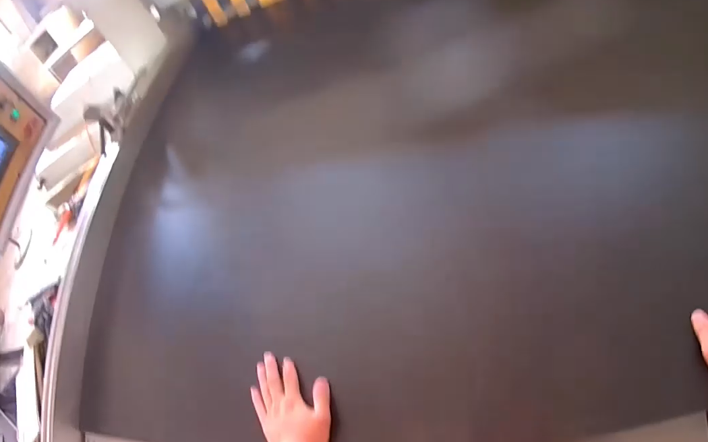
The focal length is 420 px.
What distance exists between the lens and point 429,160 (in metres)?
1.30

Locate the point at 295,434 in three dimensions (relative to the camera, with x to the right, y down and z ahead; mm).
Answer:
(-89, 274, 490)

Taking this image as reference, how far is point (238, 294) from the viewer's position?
114.5 centimetres

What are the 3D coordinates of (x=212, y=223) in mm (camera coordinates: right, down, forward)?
(-373, -3, 1043)

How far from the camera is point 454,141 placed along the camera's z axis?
1.33m

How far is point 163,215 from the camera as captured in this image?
3.183ft

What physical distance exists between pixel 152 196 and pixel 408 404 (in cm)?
103.8

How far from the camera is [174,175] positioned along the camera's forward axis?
1037mm

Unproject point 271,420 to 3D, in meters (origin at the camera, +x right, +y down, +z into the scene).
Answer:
(-0.129, 0.275, 0.533)

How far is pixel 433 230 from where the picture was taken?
1.31 metres

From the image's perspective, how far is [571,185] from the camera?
1128mm

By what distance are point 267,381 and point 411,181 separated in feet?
2.85

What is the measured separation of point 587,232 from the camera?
108.6 centimetres

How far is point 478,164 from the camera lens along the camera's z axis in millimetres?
1252
